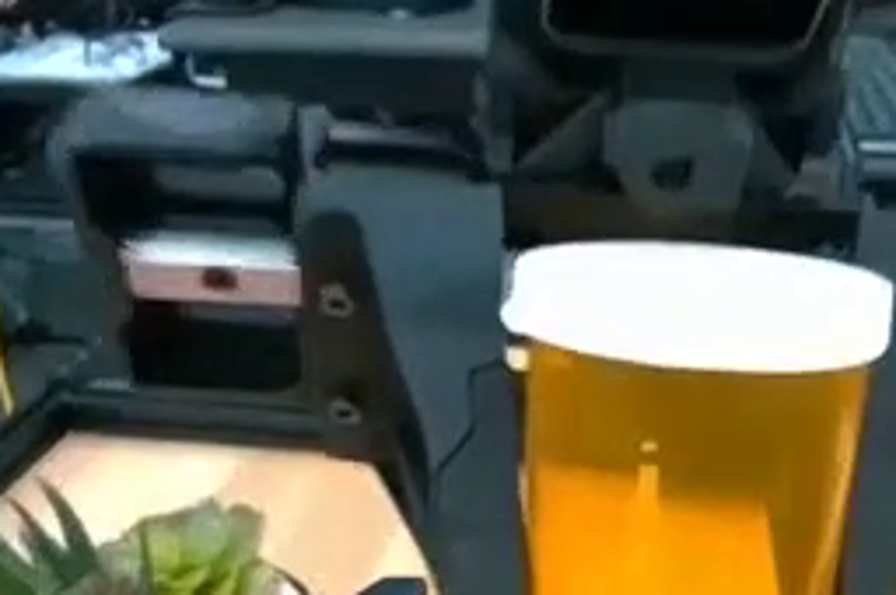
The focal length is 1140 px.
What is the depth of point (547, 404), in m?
0.13
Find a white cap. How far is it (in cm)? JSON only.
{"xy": [694, 309], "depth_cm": 12.9}
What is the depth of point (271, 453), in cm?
57.2
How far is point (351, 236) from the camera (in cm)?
16.5
